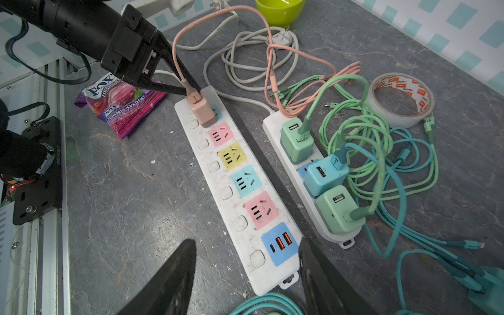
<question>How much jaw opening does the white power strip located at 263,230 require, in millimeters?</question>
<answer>78 millimeters</answer>
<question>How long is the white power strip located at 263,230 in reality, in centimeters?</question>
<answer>31.4 centimeters</answer>
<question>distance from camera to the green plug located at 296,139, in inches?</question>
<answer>8.3 inches</answer>
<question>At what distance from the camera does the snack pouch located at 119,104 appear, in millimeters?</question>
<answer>332 millimeters</answer>
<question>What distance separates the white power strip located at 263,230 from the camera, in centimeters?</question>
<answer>21.9 centimeters</answer>
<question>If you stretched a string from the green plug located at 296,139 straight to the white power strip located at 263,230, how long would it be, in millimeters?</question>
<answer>112 millimeters</answer>
